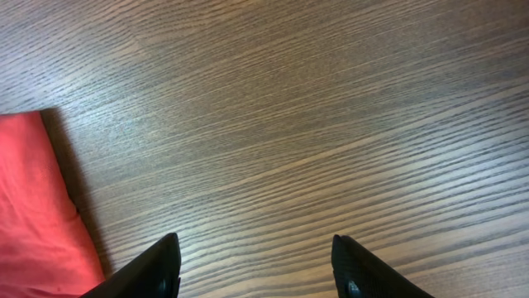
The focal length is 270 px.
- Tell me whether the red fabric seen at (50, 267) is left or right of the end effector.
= left
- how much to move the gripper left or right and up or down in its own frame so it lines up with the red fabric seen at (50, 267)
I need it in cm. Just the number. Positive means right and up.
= (-20.3, -13.9)
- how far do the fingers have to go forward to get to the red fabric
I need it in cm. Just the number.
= 11.1
